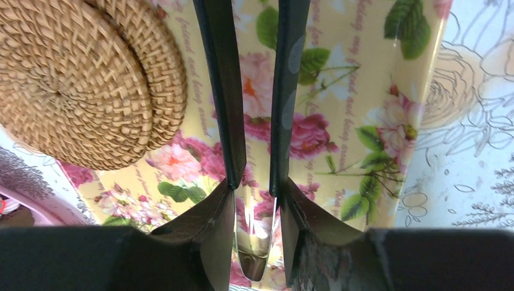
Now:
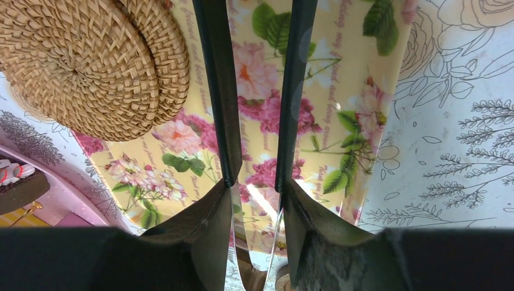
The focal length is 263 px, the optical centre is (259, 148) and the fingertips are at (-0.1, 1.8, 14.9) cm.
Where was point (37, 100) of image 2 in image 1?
[17, 128]
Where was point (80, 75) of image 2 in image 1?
[64, 97]
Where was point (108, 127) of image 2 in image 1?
[96, 154]
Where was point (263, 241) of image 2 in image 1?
[274, 278]
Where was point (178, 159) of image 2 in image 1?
[176, 187]
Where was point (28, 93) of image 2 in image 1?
[7, 119]
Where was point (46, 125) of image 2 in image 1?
[37, 158]
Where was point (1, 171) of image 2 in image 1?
out of view
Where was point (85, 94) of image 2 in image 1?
[69, 119]
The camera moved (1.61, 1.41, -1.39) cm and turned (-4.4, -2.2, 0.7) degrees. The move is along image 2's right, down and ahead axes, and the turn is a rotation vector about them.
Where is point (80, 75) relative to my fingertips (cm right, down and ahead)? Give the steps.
In image 1: (64, 97)
Lens distortion: small
Without the rotation = (64, 97) rotated by (4.4, 2.2, -0.7) degrees = (75, 80)
Parallax in x = 75 − 80 = -5 px, too small to triangulate
Depth by eye ≈ 15.2 cm
Right of the camera ≈ -10.5 cm
Down from the camera ≈ -4.3 cm
Offset = (right, down, depth) − fingertips = (-10.5, -4.3, 15.2) − (-0.1, 1.8, 14.9) = (-10.4, -6.1, 0.3) cm
If I closed now, would that point be between the fingertips? no
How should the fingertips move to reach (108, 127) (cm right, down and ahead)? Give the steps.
In image 1: (96, 154)
Lens distortion: small
Without the rotation = (96, 154) rotated by (4.4, 2.2, -0.7) degrees = (109, 136)
Parallax in y = 136 − 127 = 9 px, too small to triangulate
Depth by eye ≈ 17.4 cm
Right of the camera = (x − centre x) × depth / focal length = (108 − 259) × 17.4 / 263 = -10.0 cm
Down from the camera = (y − centre y) × depth / focal length = (127 − 148) × 17.4 / 263 = -1.4 cm
Offset = (right, down, depth) − fingertips = (-10.0, -1.4, 17.4) − (-0.1, 1.8, 14.9) = (-9.9, -3.2, 2.5) cm
If I closed now, would that point be between the fingertips? no
